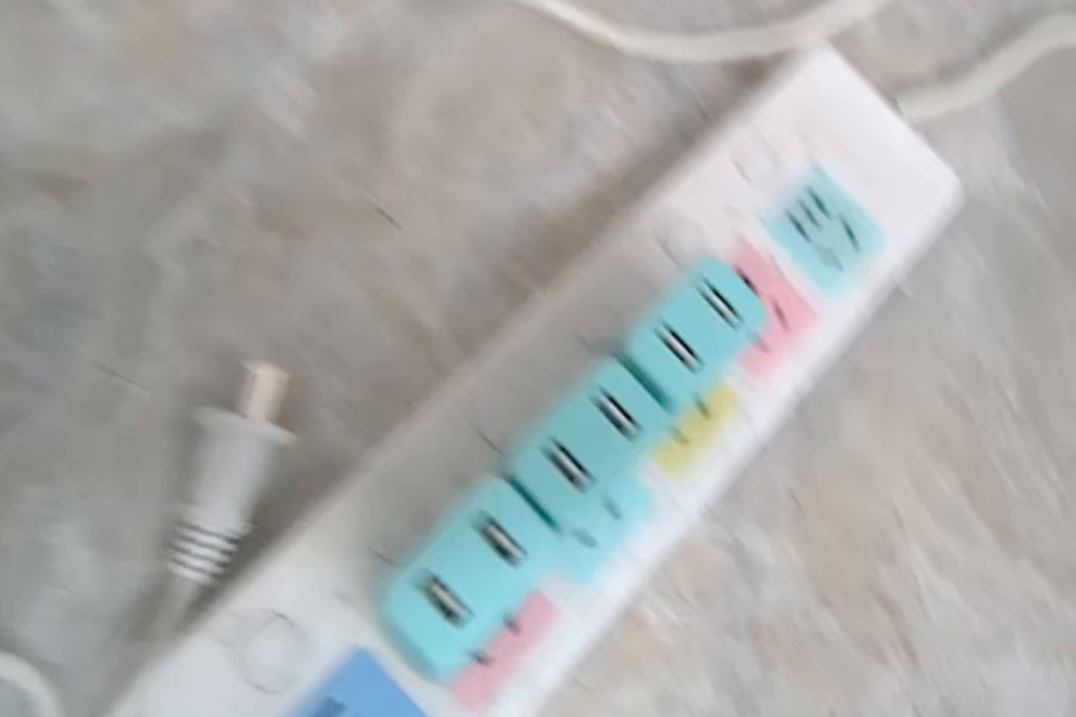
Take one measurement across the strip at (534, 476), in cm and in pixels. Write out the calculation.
Physical span ~ 7.9 cm
Edge pixels: (438, 391), (649, 578)
Span in the image = sqrt((649 - 438)**2 + (578 - 391)**2) = 282 px
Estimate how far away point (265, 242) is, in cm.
32.7
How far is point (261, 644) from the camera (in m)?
0.261
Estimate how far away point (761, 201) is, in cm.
35.3
